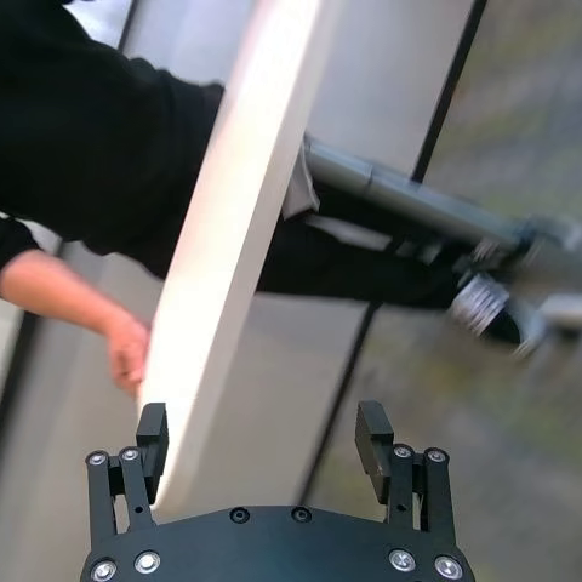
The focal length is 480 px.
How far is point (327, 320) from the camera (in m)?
1.549
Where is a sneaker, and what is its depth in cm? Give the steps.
Position in the image: (484, 308)
Edges: (461, 291), (538, 345)
Apparent size = √((538 - 461)² + (345 - 291)²) = 94 px
True size ≈ 18.7 cm
Depth = focal length × true size / apparent size = 480 × 18.7 / 94 = 95.5 cm
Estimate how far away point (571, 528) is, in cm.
82.8
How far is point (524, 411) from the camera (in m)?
0.974
